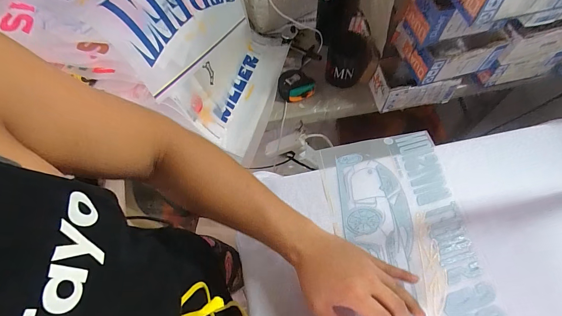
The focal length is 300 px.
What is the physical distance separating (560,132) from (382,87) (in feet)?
1.017

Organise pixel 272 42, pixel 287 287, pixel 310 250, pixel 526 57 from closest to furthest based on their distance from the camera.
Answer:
pixel 310 250, pixel 287 287, pixel 526 57, pixel 272 42

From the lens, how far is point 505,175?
1.469 ft

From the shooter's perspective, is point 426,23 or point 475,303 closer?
point 475,303

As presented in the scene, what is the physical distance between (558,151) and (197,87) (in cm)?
61.3

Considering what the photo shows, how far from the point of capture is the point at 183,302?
33.1cm

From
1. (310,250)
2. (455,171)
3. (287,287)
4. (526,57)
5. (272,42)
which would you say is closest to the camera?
(310,250)

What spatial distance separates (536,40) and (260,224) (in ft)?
2.028

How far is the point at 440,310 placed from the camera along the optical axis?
373 mm

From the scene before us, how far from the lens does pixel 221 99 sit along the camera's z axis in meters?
0.635

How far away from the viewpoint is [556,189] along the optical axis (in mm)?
435

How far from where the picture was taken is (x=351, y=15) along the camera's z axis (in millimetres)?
702

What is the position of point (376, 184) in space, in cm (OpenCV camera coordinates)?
(14.7, 4.0, 45.4)

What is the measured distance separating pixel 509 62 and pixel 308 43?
0.440 m

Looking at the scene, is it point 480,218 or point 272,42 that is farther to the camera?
point 272,42

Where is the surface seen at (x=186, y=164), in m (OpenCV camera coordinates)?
(-0.105, 0.007, 0.327)

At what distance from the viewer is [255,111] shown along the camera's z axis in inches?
25.83

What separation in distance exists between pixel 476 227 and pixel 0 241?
0.508 metres

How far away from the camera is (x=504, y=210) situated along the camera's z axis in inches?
16.63

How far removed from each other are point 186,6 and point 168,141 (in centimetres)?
31.1

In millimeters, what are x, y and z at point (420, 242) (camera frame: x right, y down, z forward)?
(195, 118, 413)

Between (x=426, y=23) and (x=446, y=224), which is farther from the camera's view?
(x=426, y=23)

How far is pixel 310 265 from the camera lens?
342 millimetres
